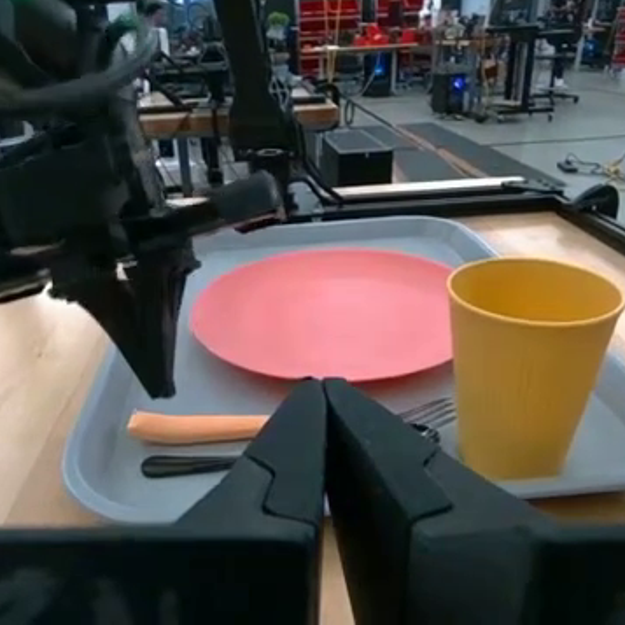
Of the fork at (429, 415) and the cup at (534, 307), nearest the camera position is the cup.
